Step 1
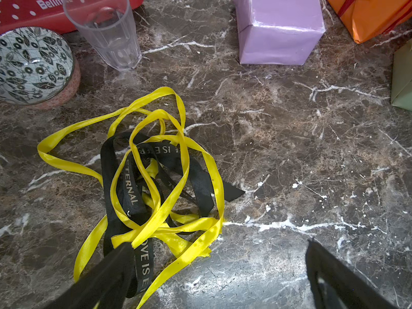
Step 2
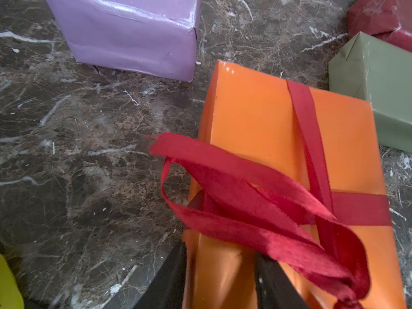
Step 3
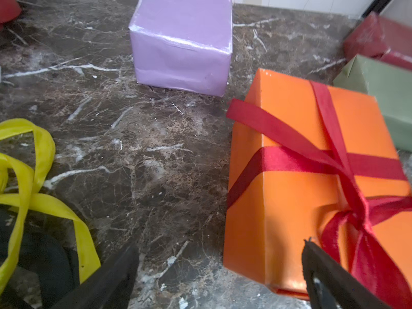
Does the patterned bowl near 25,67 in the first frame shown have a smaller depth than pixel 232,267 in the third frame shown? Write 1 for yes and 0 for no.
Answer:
0
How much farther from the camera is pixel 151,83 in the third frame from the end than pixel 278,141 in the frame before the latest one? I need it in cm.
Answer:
21.3 cm
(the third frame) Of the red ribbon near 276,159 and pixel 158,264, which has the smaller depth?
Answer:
The red ribbon near 276,159
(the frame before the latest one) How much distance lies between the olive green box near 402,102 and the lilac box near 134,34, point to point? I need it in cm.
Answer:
34.6 cm
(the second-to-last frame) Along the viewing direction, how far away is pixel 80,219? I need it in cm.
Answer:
18.0 cm
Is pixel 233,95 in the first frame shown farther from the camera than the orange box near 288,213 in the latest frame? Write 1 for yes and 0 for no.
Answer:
1
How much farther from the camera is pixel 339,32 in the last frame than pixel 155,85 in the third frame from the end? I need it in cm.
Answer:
12.0 cm
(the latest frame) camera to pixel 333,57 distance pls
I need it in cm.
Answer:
39.1 cm
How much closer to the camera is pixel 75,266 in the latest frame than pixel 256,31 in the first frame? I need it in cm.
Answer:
10.1 cm
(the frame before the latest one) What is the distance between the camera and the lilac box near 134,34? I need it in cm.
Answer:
17.8 cm
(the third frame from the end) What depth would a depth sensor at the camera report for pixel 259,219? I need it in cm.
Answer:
28.2 cm
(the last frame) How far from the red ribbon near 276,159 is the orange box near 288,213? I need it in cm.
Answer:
3.7 cm
